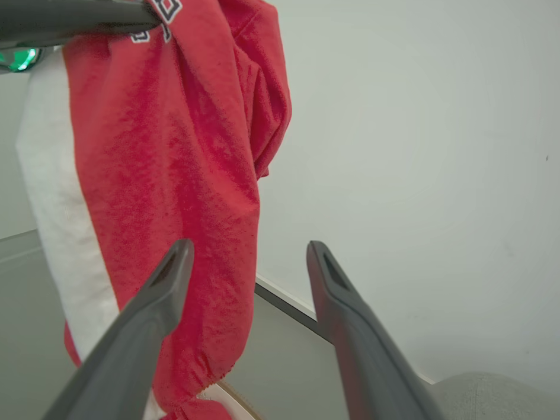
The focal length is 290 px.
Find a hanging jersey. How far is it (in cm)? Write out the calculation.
Pixel: (171, 172)
Edges: (23, 173), (258, 218)
Span in the image = √((258 - 23)² + (218 - 173)²) = 239 px
Real span ≈ 10.1 cm
Distance = focal length × real span / span in the image = 290 × 10.1 / 239 = 12.3 cm
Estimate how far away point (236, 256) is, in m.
0.13
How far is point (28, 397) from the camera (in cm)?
56.7
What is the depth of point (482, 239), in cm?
52.6
